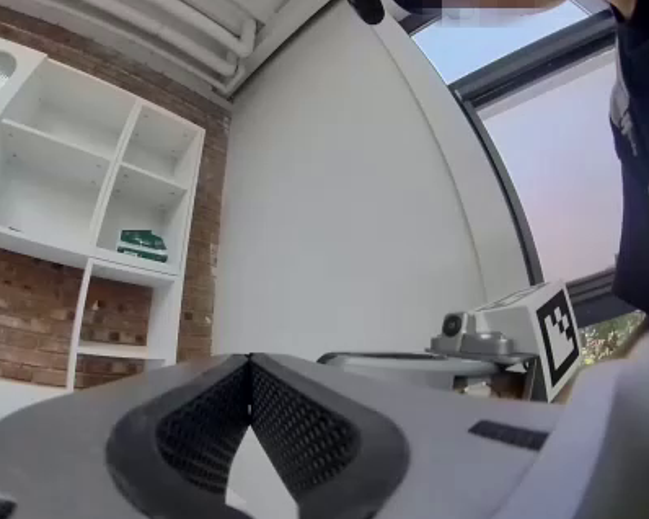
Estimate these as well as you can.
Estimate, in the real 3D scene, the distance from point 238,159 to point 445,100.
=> 1065 mm
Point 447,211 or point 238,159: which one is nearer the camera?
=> point 447,211
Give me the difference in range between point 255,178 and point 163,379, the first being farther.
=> 1066 mm
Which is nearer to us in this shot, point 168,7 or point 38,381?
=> point 38,381
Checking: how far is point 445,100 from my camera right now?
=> 653 mm
